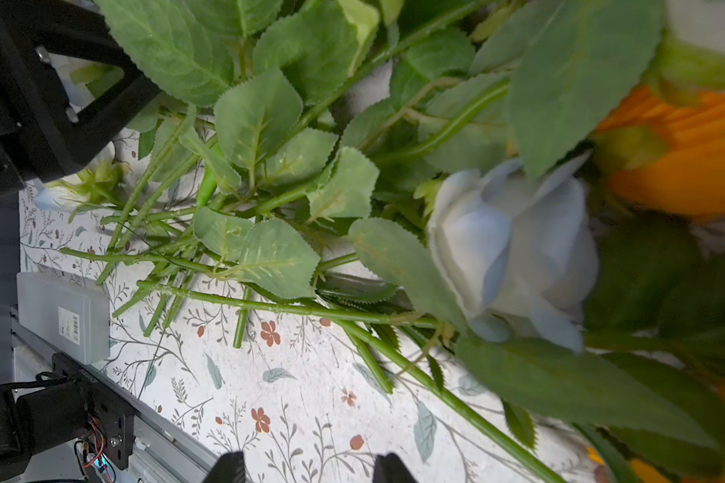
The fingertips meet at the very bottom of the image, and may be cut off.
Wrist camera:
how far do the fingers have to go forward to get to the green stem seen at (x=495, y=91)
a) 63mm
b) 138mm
a
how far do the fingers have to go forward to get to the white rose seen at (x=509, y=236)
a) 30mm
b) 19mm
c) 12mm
a
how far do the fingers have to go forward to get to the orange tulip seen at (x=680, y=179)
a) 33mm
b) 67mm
a
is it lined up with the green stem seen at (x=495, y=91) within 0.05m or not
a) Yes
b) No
b
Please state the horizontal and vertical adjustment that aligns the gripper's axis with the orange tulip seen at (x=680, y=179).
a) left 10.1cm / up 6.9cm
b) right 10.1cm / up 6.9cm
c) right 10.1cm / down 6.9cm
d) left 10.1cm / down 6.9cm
b
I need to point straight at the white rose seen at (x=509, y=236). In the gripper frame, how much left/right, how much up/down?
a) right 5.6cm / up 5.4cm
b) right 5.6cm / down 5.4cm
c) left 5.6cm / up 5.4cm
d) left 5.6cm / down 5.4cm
a
